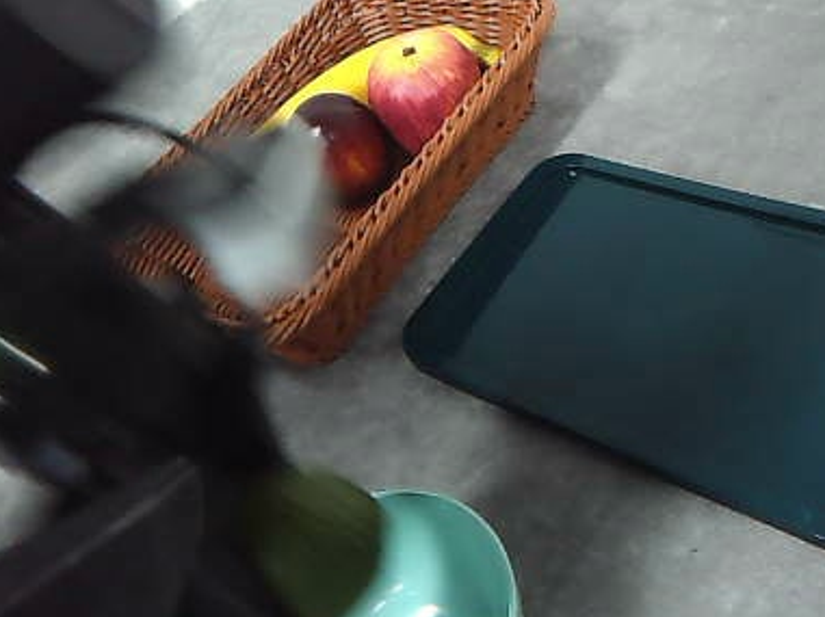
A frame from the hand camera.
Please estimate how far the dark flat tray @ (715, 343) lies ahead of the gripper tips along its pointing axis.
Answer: 31.3 centimeters
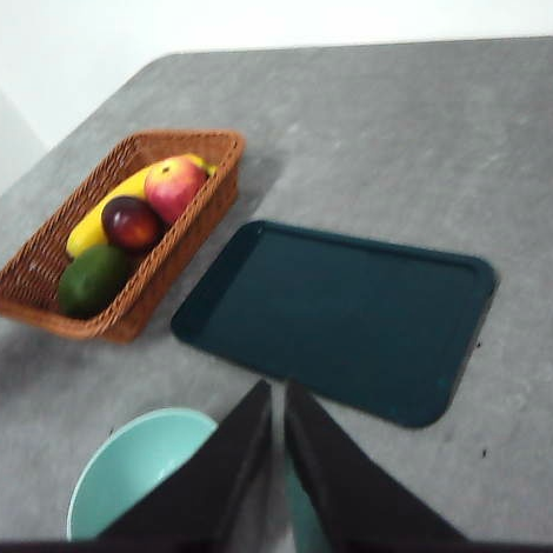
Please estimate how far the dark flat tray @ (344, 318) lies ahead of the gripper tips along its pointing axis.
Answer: 30.9 centimeters
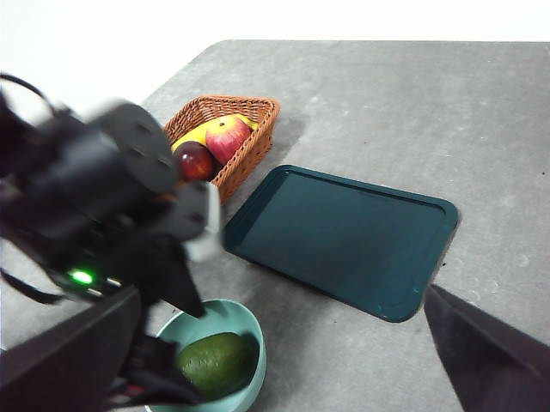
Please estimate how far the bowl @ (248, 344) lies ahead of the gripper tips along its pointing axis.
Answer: 19.8 centimeters
